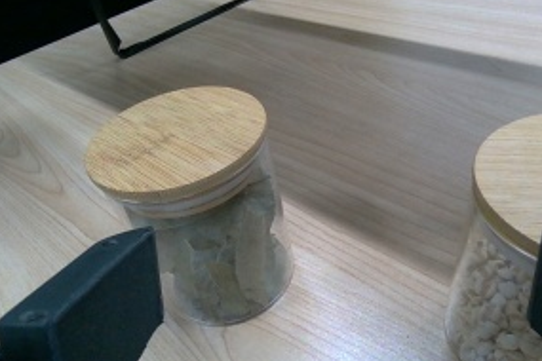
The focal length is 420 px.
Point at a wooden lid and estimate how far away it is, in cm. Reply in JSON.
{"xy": [172, 149], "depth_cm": 14.4}
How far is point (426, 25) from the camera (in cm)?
39.6
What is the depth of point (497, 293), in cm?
12.6
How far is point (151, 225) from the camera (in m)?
0.14
